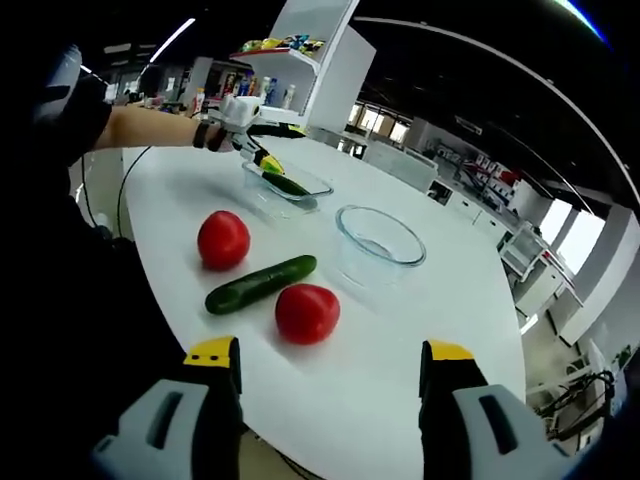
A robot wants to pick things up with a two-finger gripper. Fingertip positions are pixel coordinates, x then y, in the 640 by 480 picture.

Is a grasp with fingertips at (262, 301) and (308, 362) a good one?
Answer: No

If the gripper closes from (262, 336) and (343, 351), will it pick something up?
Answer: No

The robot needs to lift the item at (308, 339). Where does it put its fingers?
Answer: [[266, 300], [342, 333]]

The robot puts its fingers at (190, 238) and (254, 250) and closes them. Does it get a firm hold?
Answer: Yes

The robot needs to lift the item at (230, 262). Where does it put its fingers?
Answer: [[195, 235], [253, 244]]

